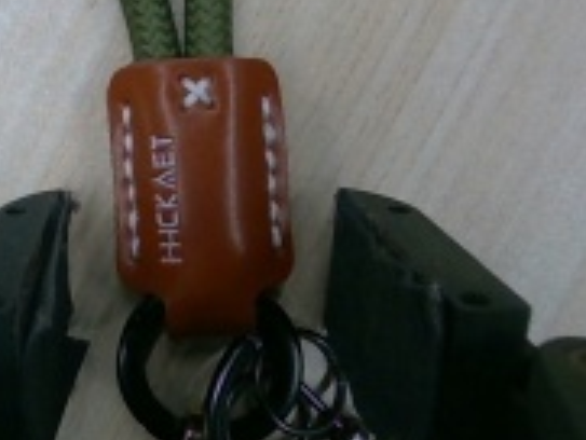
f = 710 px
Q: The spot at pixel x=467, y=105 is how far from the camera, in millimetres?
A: 114 millimetres
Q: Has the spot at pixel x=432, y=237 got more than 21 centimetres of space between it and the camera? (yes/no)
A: no
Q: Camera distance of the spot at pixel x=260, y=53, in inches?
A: 4.2 inches
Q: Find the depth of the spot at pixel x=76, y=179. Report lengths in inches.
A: 4.1 inches
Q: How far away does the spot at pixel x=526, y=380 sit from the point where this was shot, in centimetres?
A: 7.2 centimetres
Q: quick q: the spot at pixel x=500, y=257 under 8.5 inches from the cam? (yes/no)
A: yes
